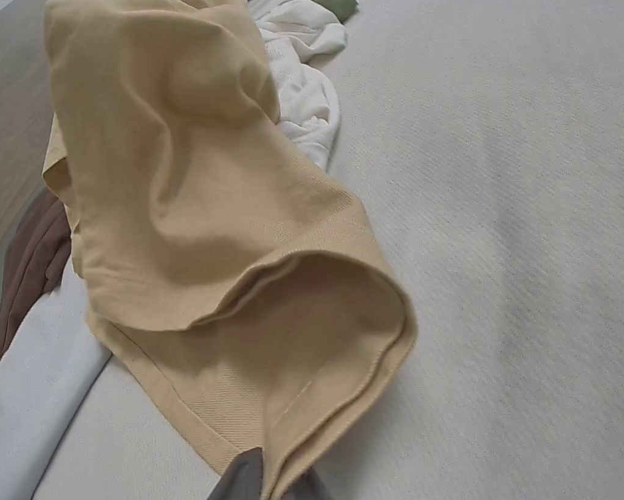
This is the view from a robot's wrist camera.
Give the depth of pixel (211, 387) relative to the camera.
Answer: 9.9 centimetres
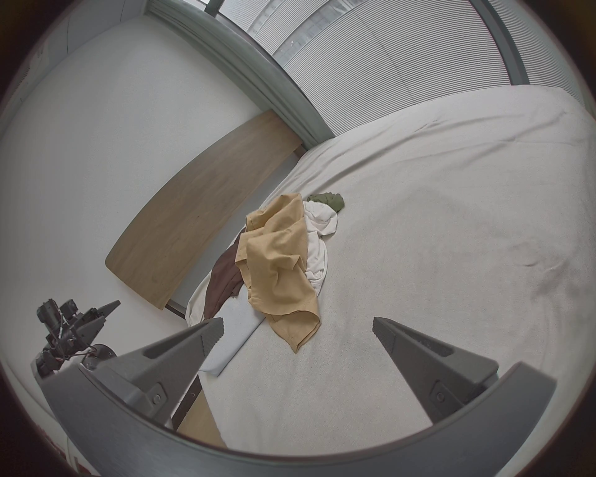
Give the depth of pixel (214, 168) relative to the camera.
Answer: 82.5 centimetres
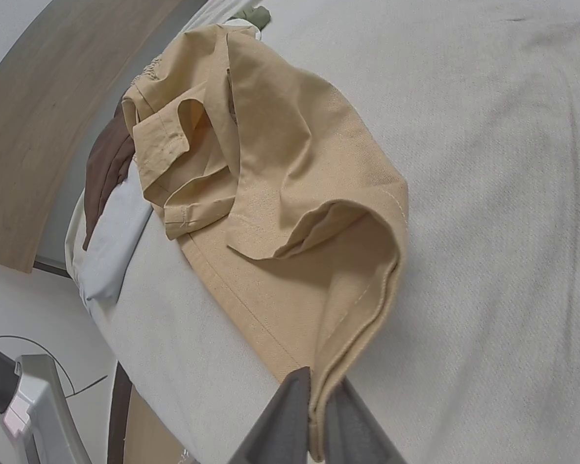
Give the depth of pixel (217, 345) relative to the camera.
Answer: 19.7 centimetres
